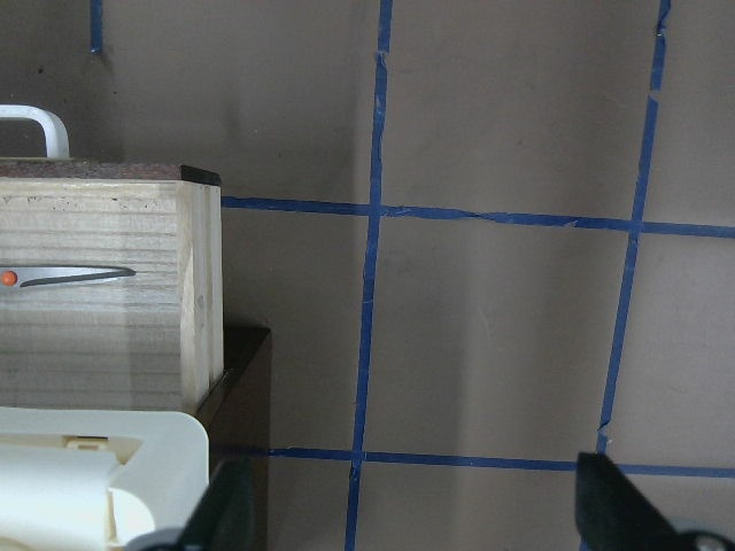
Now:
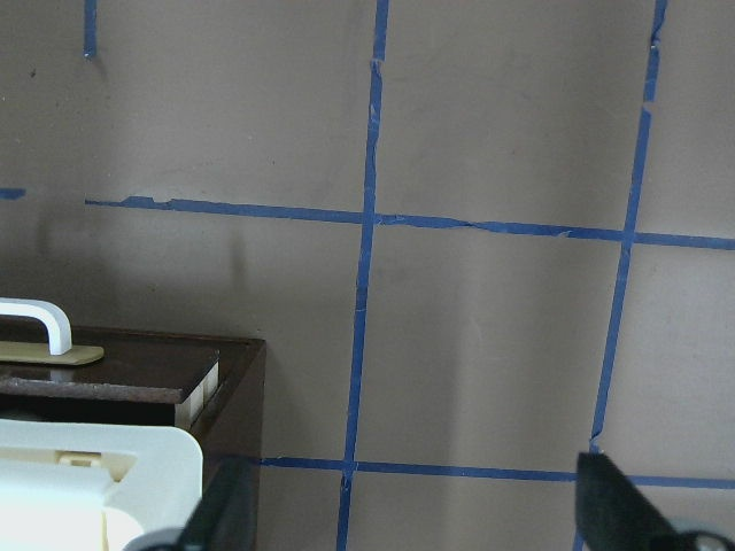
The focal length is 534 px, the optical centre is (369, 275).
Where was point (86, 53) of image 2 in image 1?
[93, 49]
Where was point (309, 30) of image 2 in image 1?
[313, 23]
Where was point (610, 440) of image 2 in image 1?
[618, 430]
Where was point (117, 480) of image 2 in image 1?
[123, 462]
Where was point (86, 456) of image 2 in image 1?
[93, 440]
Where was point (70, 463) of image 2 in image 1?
[77, 447]
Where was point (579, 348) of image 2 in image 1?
[586, 338]
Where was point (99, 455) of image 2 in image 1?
[105, 439]
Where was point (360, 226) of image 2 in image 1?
[366, 218]
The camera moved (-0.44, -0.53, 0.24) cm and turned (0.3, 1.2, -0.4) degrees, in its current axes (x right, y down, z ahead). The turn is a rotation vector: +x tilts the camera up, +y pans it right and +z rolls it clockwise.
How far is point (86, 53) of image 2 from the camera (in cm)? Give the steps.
Match in image 1: (93, 49)
Lens distortion: small
Without the rotation = (93, 49) rotated by (-0.3, -1.2, 0.4) degrees = (81, 48)
Parallax in x = 81 - 86 = -5 px, too small to triangulate
Estimated depth ~ 44.7 cm
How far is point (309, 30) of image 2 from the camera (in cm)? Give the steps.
Match in image 1: (313, 23)
Lens distortion: small
Without the rotation = (313, 23) rotated by (-0.3, -1.2, 0.4) degrees = (304, 25)
Parallax in x = 304 - 309 = -5 px, too small to triangulate
Estimated depth ~ 44.8 cm
